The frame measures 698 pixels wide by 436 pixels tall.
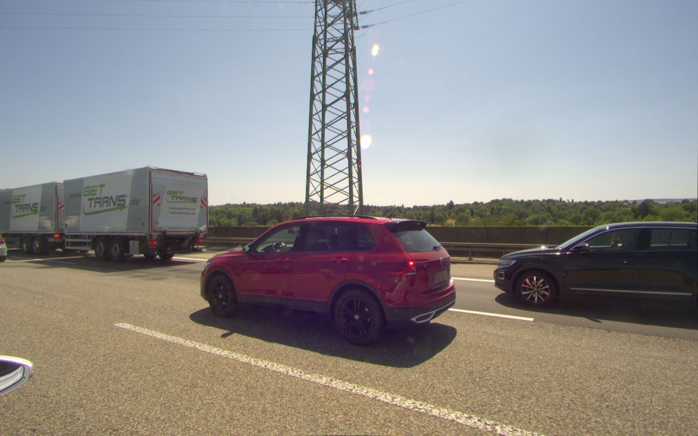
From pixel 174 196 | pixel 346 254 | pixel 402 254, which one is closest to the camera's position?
pixel 402 254

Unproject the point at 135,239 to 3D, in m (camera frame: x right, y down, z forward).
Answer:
(-9.03, 0.61, 15.07)

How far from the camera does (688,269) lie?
5480mm

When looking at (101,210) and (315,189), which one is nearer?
(101,210)

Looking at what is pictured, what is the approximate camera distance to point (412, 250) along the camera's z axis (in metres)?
4.41

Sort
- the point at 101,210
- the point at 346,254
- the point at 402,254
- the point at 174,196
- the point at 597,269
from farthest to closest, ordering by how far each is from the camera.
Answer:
1. the point at 101,210
2. the point at 174,196
3. the point at 597,269
4. the point at 346,254
5. the point at 402,254

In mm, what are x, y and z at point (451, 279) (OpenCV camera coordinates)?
(1443, 748, 5034)

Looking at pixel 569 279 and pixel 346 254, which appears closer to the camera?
pixel 346 254

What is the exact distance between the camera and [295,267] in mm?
4988

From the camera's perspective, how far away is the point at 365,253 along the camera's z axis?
4545 mm

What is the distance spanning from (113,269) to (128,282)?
3495mm

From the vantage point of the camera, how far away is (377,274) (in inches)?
173

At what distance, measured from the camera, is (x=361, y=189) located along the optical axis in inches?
2021

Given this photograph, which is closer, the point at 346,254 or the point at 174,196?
the point at 346,254

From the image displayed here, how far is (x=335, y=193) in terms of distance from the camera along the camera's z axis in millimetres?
52306

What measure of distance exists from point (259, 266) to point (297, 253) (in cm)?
74

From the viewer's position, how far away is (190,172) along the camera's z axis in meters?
15.0

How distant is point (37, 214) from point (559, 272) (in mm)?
23967

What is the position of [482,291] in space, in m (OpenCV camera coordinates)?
(3.08, 1.49, 8.22)

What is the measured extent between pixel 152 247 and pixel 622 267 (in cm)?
1438

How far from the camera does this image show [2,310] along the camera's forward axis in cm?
639

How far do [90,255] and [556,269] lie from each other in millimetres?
20443

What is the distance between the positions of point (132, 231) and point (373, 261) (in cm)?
1317
